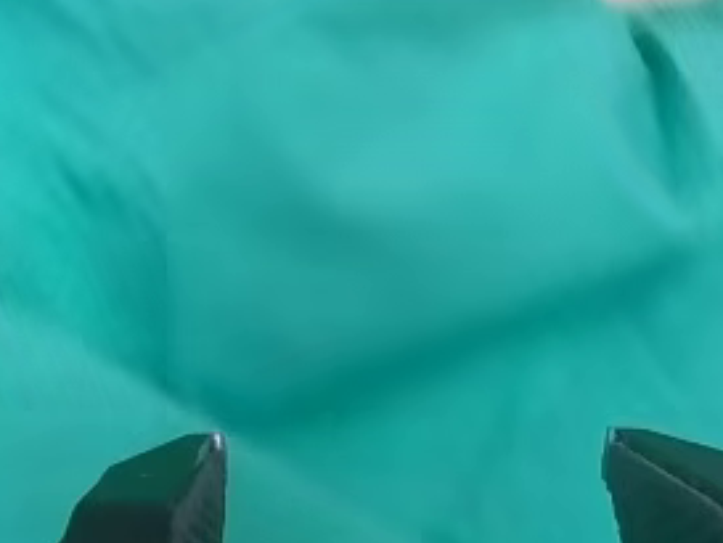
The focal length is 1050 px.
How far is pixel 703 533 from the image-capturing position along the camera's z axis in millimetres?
78

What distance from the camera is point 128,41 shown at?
180 mm

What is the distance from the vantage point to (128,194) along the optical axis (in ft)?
0.535

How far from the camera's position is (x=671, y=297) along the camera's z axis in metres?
0.174
